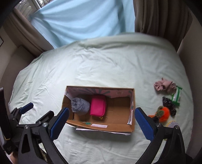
Let me know the depth of the orange knitted toy at x=164, y=113. Use centimetres. Digits only.
Answer: 23.5
Please report the distance between the lens and pixel x=97, y=111. Use centimetres. Digits only.
Answer: 33.7
depth of the dusty pink cloth at x=164, y=86
Use centimetres. Digits only.
Answer: 29.6
Of the pale green bedsheet at x=101, y=63 and the open cardboard box at x=132, y=121, is the latter farther from the camera? Reply YES or NO.
Answer: NO.
Estimate how far from the lens the pink pouch at x=98, y=106 is. Use centimetres. Digits only.
Answer: 34.7
Estimate the distance from the camera to the rolled grey fuzzy cloth at x=80, y=105. Use centimetres. Digits only.
Answer: 33.2
I want the depth gap: how far behind pixel x=114, y=89 is pixel x=139, y=58, in centimetres? Digits only.
Answer: 12.7
